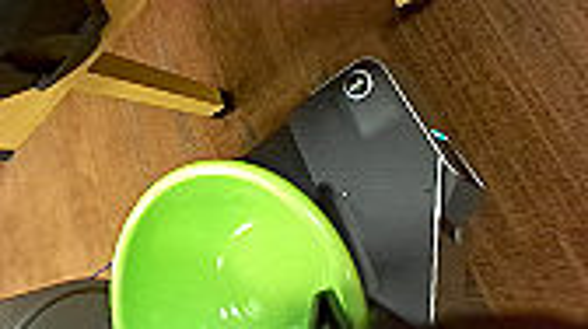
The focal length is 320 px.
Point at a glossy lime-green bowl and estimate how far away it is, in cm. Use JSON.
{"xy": [232, 250], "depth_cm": 17.1}
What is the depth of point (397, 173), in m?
0.512
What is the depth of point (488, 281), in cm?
70.1
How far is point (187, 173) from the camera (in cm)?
14.0
